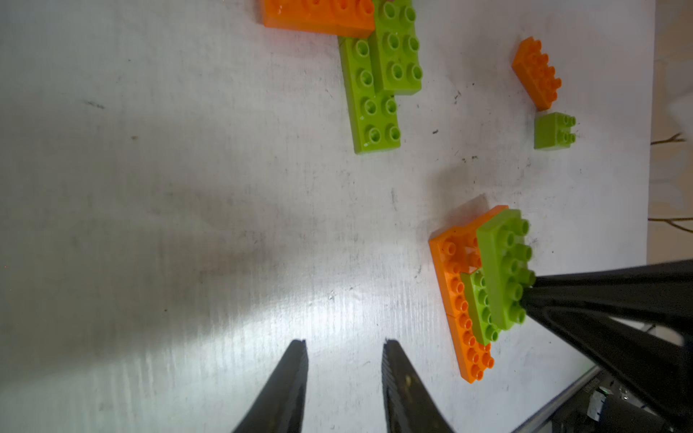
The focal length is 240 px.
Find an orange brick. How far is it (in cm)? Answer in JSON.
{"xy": [333, 17], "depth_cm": 12.8}
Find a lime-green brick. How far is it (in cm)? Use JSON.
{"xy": [393, 41], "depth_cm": 14.6}
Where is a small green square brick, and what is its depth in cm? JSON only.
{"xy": [554, 137], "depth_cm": 24.0}
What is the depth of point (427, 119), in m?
0.188
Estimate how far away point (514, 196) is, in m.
0.244
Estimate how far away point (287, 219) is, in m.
0.142
